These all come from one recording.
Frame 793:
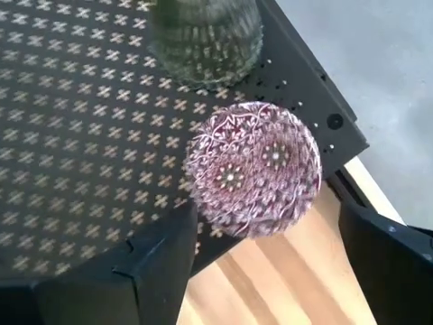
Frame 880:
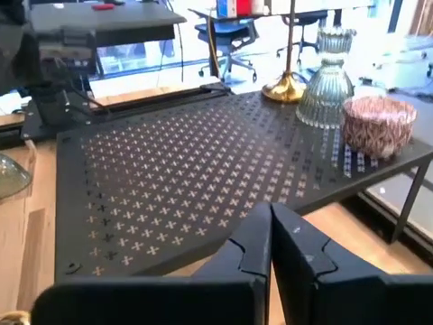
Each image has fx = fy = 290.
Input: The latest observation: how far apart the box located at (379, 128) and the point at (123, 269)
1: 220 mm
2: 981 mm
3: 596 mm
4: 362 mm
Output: 1
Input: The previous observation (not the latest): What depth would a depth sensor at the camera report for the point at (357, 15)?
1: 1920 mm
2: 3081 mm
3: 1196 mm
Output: 3
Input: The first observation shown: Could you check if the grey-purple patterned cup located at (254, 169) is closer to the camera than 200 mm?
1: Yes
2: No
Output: 1
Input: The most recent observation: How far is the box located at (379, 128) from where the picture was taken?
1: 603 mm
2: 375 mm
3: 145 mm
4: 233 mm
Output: 4
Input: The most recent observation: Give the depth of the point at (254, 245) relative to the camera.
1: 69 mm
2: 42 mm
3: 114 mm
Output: 1
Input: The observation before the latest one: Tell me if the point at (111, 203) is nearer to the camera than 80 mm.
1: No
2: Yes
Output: 1
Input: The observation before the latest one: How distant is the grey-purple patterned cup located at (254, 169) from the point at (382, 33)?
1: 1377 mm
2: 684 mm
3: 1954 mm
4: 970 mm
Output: 1
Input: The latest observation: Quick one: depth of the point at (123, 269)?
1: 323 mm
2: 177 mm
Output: 2
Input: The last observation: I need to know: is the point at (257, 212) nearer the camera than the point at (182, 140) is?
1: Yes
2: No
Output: 1
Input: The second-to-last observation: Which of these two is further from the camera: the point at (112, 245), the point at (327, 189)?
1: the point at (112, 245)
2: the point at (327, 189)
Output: 2
